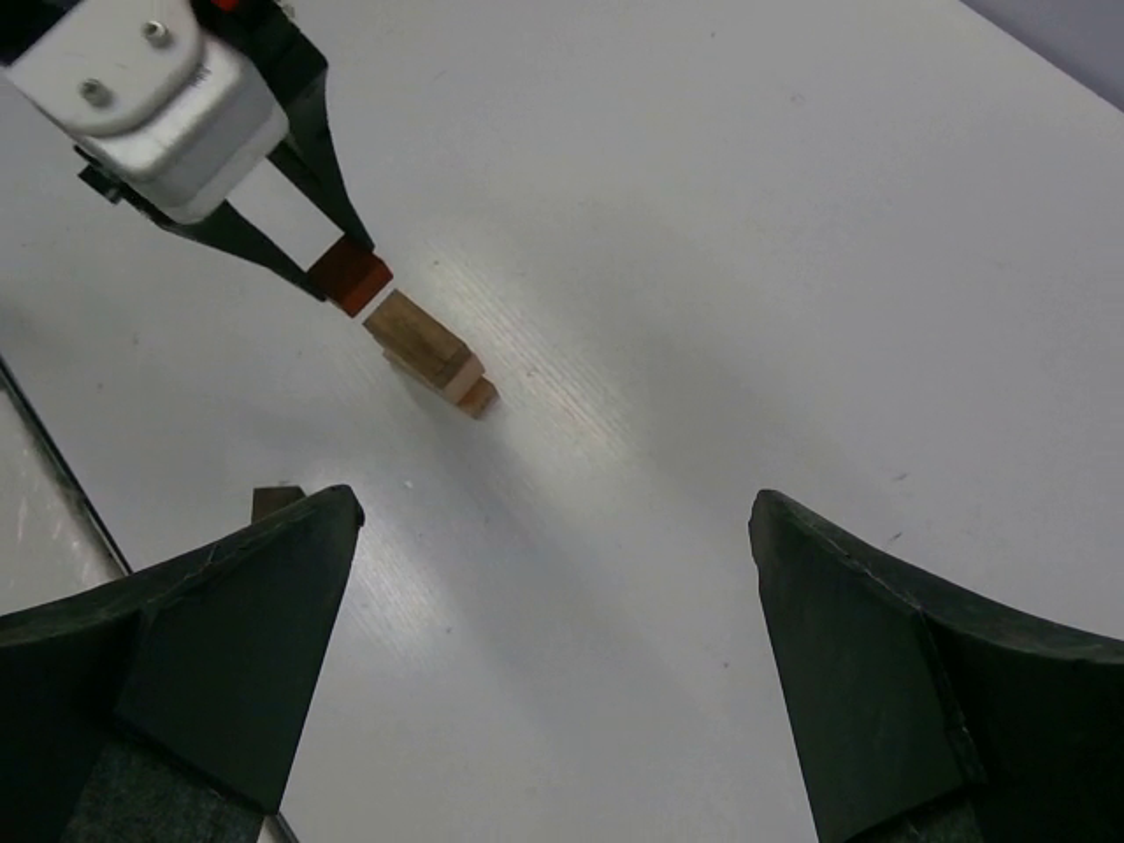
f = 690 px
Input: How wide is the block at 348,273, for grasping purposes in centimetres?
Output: Approximately 2.9 centimeters.
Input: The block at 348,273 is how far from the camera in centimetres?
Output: Roughly 32.0 centimeters from the viewpoint.
